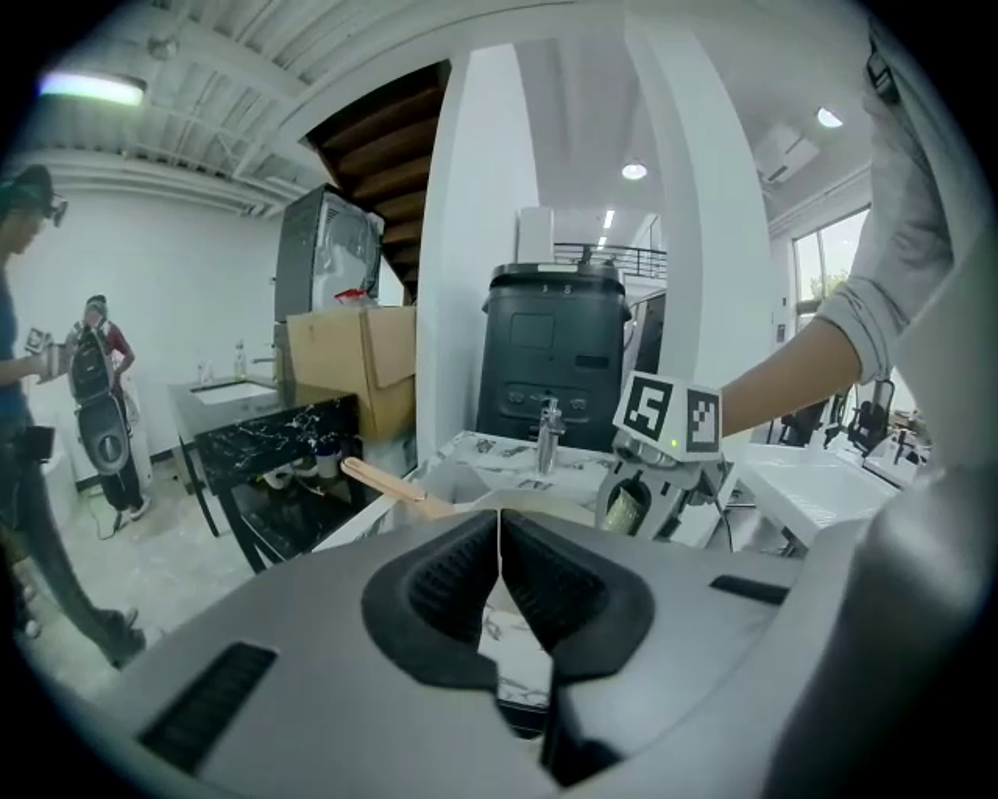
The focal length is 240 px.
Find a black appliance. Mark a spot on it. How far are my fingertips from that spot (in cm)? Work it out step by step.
Where the fingertips would meet: at (516, 503), depth ≈ 11.0 cm
Black appliance: at (560, 361), depth ≈ 86.6 cm
Forward = object depth - fingertip depth = 86.6 - 11.0 = 75.6 cm
Right of the fingertips ≈ 21.8 cm
Down from the fingertips ≈ -18.0 cm
Straight-line distance = sqrt(forward^2 + right^2 + down^2) = sqrt(75.6^2 + 21.8^2 + (-18.0)^2) = 80.7 cm
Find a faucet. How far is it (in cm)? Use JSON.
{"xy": [551, 431], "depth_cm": 49.8}
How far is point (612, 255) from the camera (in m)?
5.03
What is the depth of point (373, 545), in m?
0.07
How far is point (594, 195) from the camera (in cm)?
419.2
